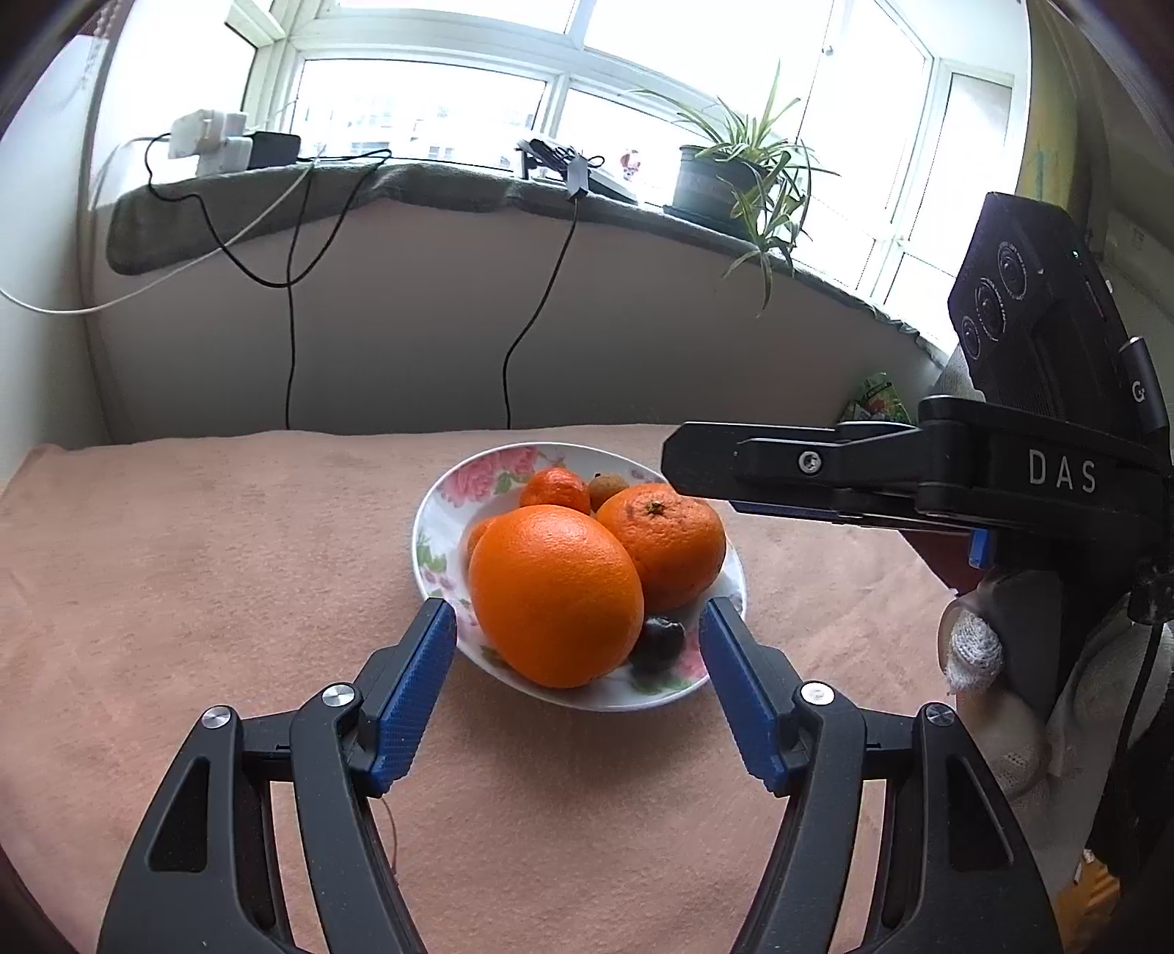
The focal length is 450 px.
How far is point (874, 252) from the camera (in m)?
1.533
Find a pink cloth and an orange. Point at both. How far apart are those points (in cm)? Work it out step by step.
Pink cloth: at (283, 594), depth ≈ 18.9 cm
Orange: at (556, 594), depth ≈ 14.6 cm
Difference across the image ≈ 14.3 cm
Depth difference = 18.9 - 14.6 = 4.3 cm
Total distance = √(difference across the image² + depth difference²) = √(14.3² + 4.3²) = 14.9 cm
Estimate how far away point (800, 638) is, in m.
0.248
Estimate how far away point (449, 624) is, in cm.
11.1
